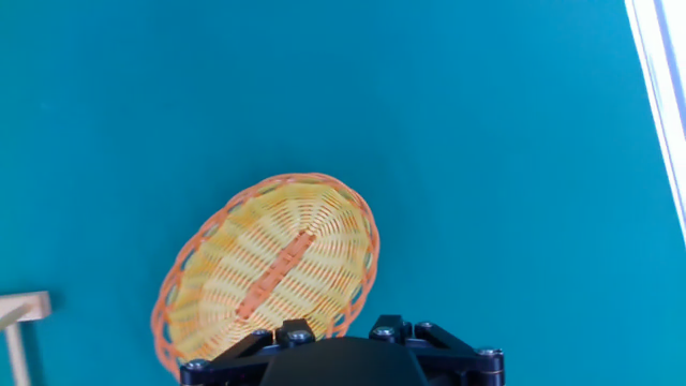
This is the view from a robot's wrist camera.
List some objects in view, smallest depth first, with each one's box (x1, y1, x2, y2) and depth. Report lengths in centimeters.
light wooden object: [0, 292, 51, 386], 39.9 cm
yellow wicker basket: [151, 174, 379, 377], 41.0 cm

